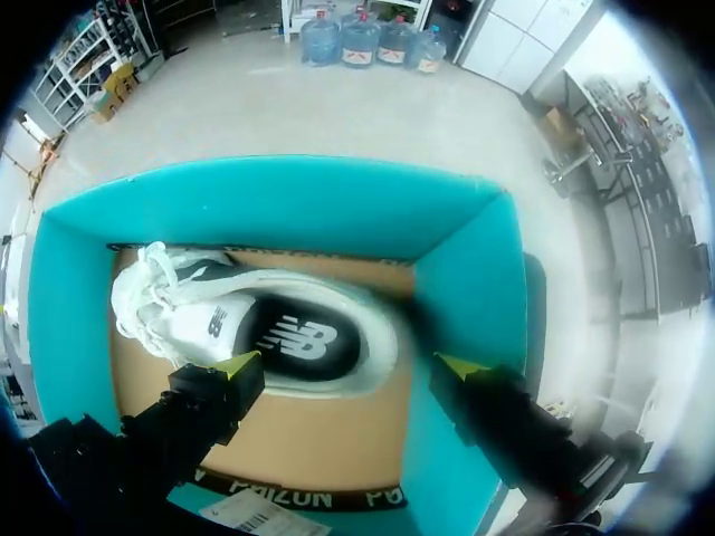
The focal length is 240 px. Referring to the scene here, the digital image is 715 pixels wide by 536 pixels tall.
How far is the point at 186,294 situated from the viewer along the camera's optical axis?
12.6cm

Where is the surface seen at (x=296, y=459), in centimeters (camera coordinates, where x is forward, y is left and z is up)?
(19.0, 5.8, -20.4)

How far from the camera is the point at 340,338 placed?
0.175 meters

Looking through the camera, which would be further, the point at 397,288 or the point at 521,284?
the point at 397,288

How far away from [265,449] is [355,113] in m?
0.438

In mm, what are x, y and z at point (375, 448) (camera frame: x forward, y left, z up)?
(199, -28, -190)

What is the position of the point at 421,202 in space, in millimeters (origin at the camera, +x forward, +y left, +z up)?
(116, -37, 35)

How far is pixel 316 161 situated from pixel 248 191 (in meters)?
0.044

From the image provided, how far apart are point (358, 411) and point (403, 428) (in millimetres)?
55

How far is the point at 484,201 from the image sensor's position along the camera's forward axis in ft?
0.347

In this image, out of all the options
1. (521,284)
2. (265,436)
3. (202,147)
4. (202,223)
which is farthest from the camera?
(202,147)

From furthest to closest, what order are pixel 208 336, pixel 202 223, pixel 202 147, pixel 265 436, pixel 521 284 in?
1. pixel 202 147
2. pixel 265 436
3. pixel 202 223
4. pixel 208 336
5. pixel 521 284

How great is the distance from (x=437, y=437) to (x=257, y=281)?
172 millimetres

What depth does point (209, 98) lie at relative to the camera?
27.8 cm

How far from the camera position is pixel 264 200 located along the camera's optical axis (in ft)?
0.393

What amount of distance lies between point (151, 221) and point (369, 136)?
0.873 ft

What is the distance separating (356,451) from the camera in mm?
197

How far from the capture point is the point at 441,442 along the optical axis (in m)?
0.130

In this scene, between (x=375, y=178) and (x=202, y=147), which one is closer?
(x=375, y=178)

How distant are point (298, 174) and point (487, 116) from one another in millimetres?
432

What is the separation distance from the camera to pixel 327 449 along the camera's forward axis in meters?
0.196

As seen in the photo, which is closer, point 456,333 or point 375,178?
point 375,178

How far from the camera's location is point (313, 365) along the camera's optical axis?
0.550 ft
